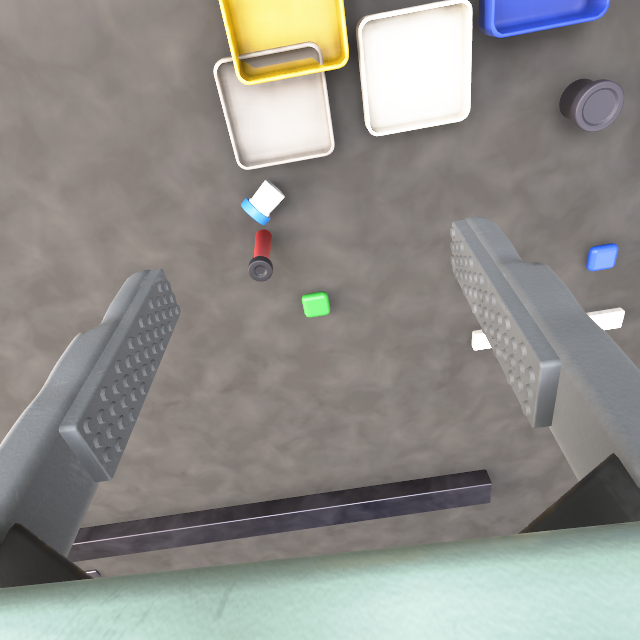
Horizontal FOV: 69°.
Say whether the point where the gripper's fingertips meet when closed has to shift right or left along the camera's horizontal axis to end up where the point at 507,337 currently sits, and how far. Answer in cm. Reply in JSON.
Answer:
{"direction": "right", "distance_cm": 4.0}

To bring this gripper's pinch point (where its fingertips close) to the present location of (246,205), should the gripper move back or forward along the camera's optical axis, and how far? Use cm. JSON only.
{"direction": "forward", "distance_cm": 30.7}

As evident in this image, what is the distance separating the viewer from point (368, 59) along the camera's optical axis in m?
0.395

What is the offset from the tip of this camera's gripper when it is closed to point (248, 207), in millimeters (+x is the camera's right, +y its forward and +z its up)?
(-64, 306, 91)

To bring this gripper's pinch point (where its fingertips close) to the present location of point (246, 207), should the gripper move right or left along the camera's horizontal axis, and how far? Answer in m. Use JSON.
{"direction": "left", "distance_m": 0.066}

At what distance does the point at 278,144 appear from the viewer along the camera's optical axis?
0.431 meters

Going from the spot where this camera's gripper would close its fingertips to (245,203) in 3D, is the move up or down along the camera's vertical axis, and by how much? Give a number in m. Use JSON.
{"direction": "up", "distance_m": 0.095}

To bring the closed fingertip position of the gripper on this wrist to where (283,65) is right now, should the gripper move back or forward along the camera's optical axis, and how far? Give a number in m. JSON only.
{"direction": "forward", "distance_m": 0.260}

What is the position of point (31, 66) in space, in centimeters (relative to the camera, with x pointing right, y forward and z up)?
(-24.0, 38.9, 21.1)

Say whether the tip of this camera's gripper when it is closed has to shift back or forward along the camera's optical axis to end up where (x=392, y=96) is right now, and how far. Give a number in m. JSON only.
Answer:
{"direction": "forward", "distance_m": 0.279}

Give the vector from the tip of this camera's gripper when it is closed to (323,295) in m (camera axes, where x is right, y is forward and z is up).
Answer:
(0.007, 0.386, 0.013)

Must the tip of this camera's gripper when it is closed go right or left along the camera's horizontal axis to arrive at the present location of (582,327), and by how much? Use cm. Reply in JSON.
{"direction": "right", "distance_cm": 4.9}

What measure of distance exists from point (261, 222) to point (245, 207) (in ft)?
0.066

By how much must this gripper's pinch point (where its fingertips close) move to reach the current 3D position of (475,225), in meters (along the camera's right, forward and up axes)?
(0.043, -0.015, 0.009)

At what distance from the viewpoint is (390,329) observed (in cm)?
56.5

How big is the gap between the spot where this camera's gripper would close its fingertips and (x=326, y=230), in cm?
36.2

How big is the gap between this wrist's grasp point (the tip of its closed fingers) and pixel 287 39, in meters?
0.331

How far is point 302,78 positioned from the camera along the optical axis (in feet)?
1.315
